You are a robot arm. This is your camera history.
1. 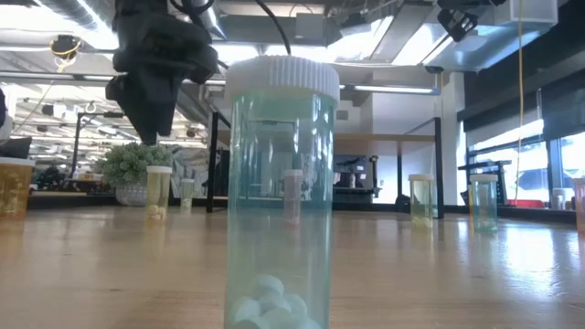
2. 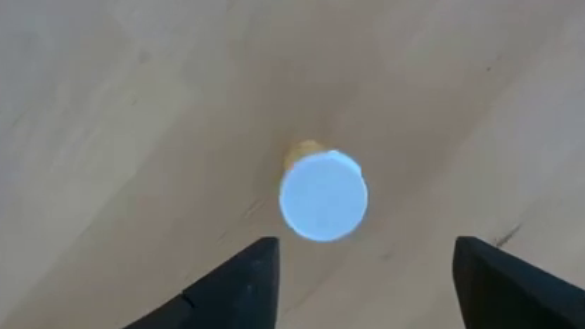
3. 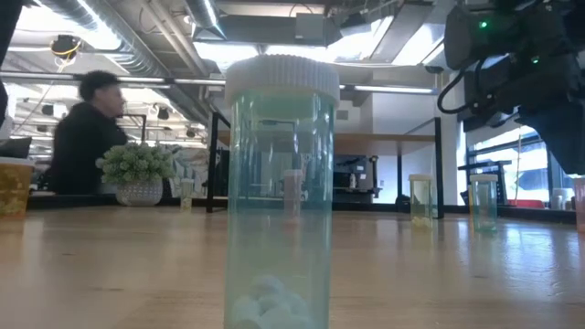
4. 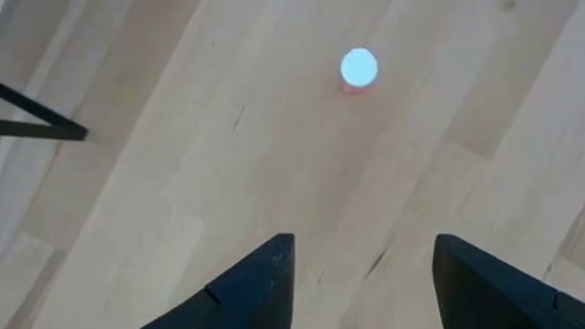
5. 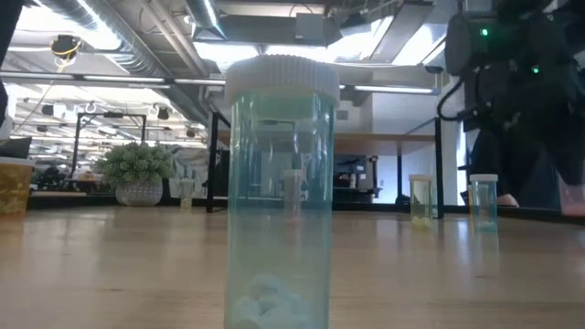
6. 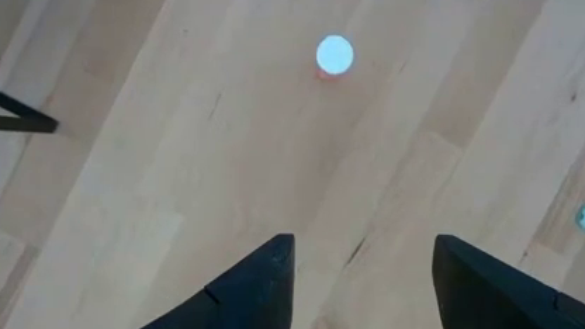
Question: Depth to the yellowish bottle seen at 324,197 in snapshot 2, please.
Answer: I'd say 144 mm.

